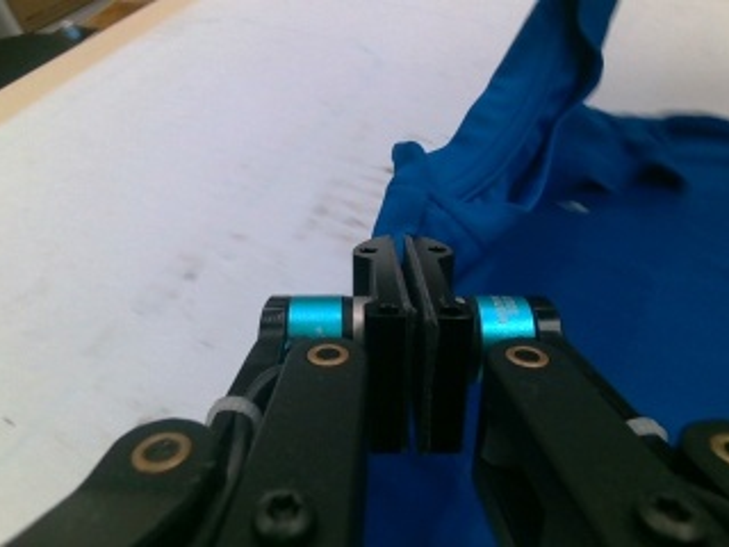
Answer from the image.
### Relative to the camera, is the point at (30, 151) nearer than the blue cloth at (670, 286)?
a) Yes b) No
b)

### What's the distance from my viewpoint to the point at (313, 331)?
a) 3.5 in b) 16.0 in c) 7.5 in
a)

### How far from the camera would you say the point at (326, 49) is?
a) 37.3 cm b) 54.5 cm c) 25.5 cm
a)

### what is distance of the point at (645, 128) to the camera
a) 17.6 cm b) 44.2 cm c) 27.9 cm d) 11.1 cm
c)

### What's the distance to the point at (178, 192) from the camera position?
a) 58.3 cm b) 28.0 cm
b)

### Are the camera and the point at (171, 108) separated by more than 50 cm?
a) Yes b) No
b)

